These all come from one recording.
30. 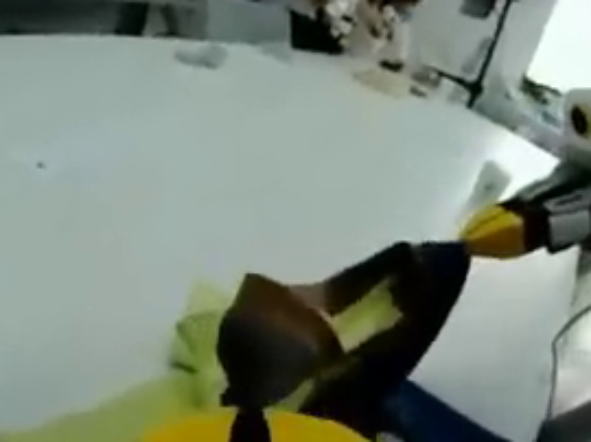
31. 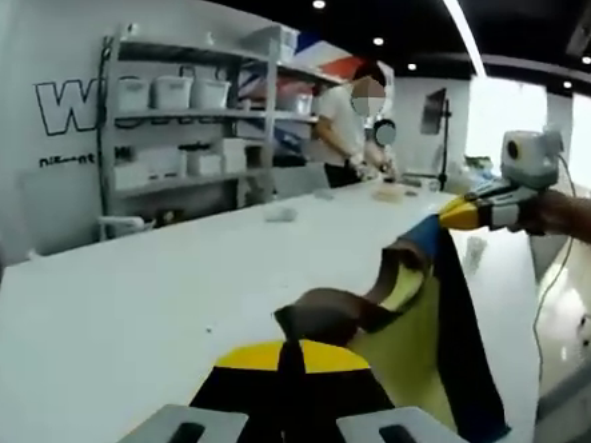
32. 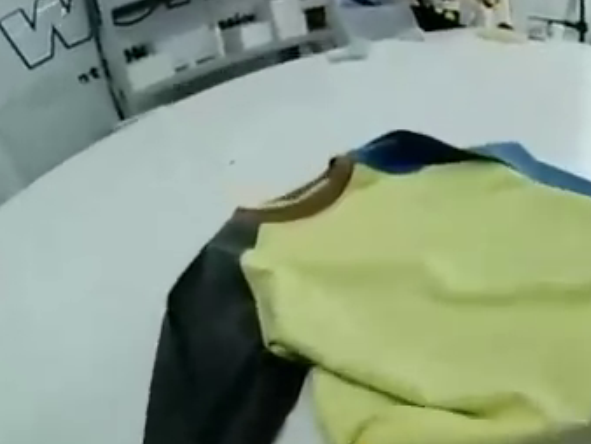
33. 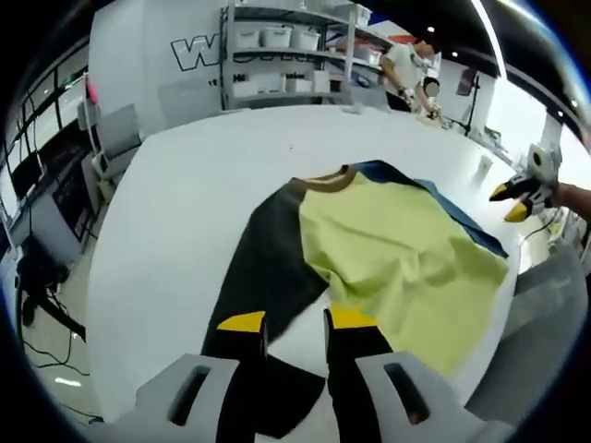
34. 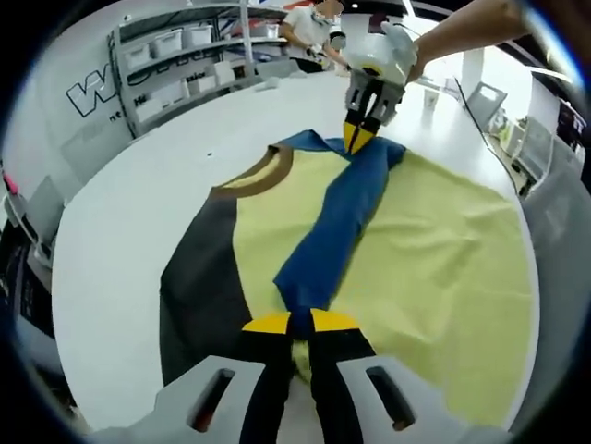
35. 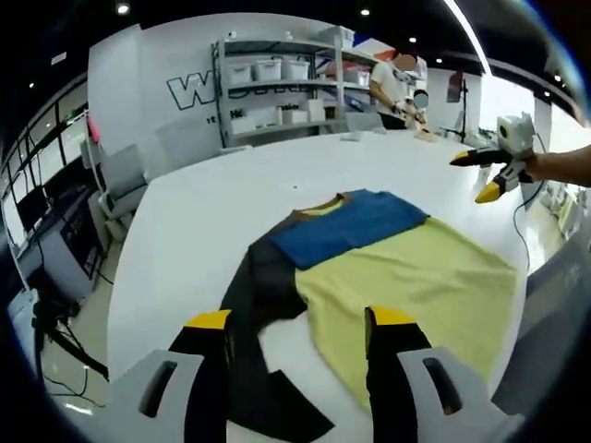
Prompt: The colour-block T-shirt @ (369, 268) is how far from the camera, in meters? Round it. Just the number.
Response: 0.27

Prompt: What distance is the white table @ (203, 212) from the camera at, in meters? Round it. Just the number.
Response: 0.44

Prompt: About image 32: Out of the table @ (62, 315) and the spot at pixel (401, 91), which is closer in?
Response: table @ (62, 315)

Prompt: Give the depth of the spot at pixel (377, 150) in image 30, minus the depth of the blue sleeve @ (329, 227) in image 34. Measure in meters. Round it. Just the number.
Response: 0.79

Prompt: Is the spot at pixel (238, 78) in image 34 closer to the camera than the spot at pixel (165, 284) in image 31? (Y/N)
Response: N

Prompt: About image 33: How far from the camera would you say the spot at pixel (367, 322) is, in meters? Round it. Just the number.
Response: 0.09

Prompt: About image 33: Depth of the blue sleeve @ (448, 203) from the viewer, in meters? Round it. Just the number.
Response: 0.33

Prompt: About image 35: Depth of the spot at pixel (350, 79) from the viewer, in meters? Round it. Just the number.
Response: 2.39

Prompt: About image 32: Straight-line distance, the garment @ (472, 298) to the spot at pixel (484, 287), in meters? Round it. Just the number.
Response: 0.01

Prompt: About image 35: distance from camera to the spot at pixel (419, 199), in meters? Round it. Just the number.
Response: 0.43

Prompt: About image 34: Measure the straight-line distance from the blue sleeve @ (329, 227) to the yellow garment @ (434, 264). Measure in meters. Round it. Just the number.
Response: 0.11

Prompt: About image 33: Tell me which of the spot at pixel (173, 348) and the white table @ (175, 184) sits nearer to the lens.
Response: spot at pixel (173, 348)

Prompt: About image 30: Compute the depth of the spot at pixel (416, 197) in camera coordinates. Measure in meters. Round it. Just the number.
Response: 0.80

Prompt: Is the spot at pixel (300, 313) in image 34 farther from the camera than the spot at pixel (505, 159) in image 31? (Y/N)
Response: N

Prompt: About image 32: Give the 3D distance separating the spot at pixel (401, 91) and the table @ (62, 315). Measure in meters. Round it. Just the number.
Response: 0.63

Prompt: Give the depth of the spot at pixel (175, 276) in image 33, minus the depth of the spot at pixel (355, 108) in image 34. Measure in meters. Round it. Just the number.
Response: -0.04

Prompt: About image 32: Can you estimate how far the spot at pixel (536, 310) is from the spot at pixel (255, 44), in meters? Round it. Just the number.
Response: 2.49

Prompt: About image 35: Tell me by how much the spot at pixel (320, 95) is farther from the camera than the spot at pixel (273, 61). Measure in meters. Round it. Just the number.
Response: 1.09

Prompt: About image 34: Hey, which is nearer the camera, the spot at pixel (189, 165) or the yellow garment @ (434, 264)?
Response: yellow garment @ (434, 264)

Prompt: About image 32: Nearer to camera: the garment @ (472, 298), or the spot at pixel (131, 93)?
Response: garment @ (472, 298)

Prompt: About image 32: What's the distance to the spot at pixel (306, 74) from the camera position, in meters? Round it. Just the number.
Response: 0.90

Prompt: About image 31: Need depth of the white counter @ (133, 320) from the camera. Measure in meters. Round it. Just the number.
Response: 0.49

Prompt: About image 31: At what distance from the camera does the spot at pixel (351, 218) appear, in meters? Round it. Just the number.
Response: 1.20

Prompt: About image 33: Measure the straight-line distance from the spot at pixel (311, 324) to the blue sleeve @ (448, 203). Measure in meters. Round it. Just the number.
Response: 0.38

